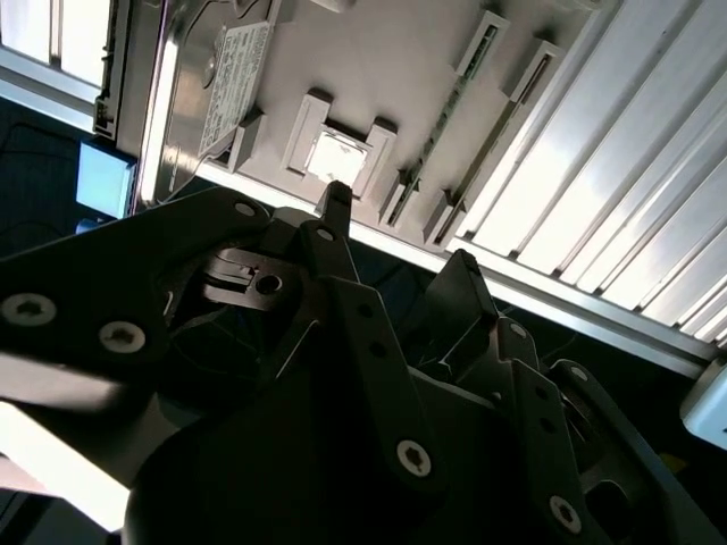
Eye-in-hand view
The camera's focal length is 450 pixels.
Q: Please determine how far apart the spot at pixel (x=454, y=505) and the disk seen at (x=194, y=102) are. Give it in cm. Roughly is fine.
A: Best guess: 18 cm.
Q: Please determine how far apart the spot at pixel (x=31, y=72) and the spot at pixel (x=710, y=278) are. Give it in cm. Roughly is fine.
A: Best guess: 52 cm.
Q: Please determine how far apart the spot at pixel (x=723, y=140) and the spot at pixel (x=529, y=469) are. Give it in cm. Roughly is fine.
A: Best guess: 33 cm.
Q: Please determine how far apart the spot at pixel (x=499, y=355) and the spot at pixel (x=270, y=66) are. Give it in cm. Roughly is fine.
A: Best guess: 25 cm.
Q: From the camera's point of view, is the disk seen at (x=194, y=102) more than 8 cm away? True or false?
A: True.
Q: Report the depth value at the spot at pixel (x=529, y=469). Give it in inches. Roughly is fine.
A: Estimated at 3 in.
